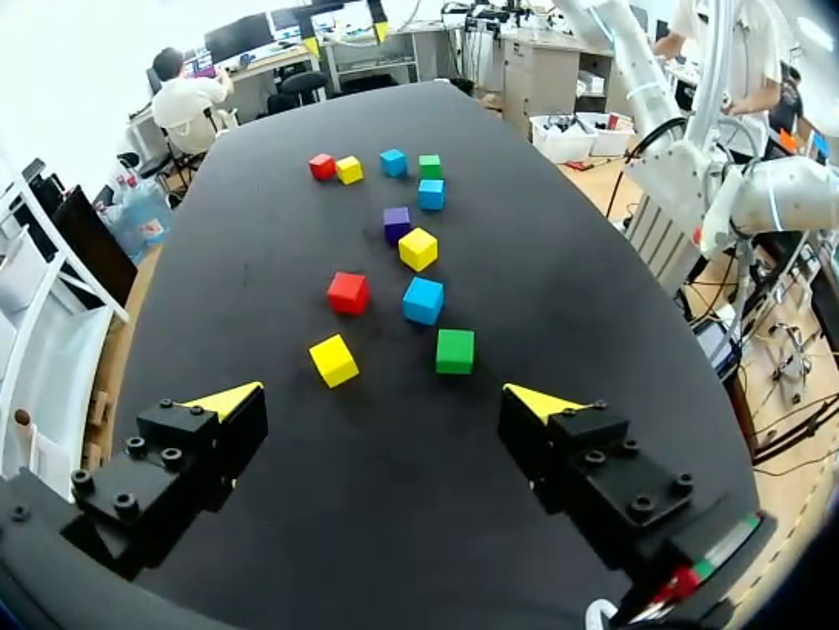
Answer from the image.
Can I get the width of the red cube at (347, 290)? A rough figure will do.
approximately 4 centimetres

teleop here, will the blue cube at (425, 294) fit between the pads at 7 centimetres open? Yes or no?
yes

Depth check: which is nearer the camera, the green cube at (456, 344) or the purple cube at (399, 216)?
the green cube

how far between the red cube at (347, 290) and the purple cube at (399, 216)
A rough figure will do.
approximately 12 centimetres

